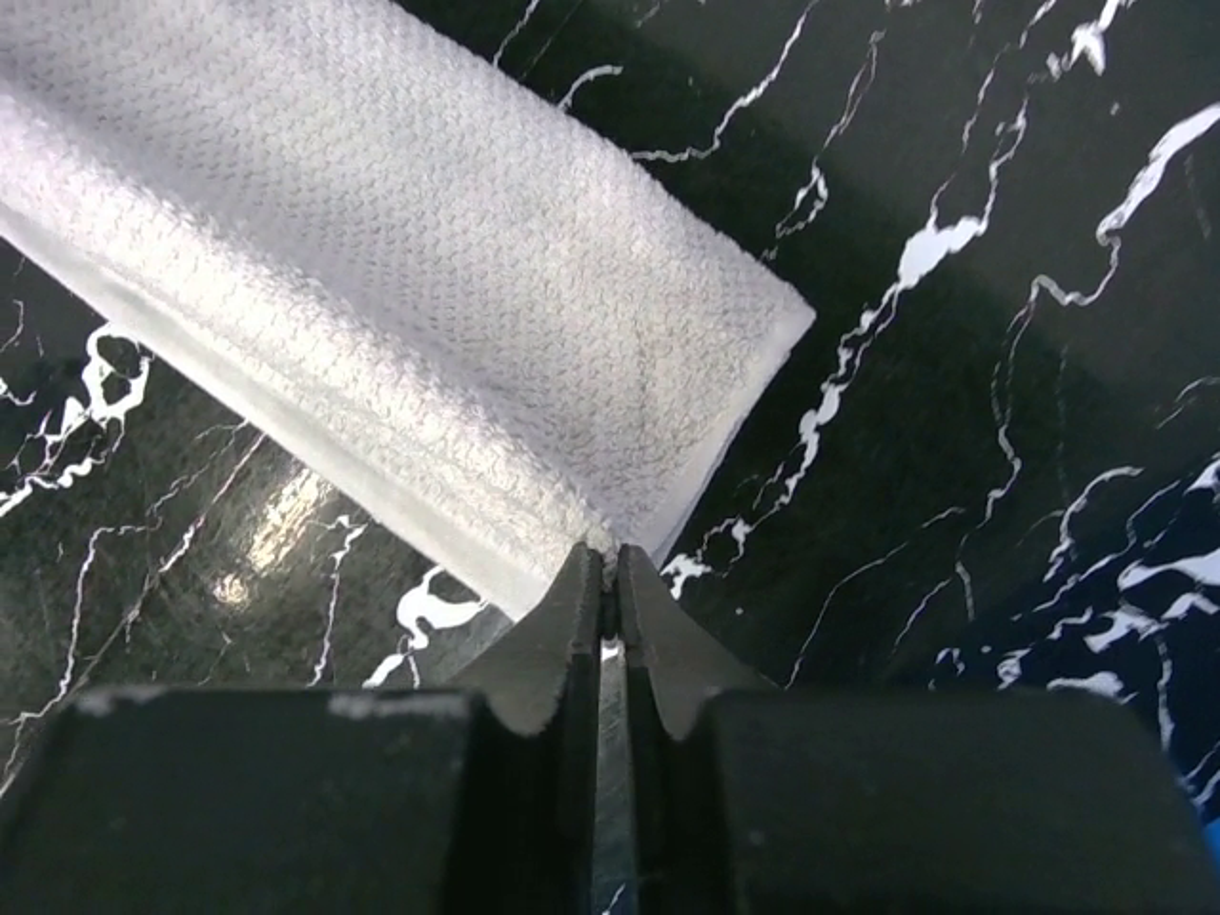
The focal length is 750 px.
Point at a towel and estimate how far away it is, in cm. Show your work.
Pixel: (405, 265)
Endpoints: (234, 408), (489, 67)
Size in pixels = √((489 − 234)² + (408 − 67)²) = 426 px
Real size ≈ 11.6 cm
Depth = focal length × real size / size in pixels = 750 × 11.6 / 426 = 20.4 cm
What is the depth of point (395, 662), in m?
0.232
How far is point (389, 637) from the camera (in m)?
0.232
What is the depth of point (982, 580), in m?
0.216
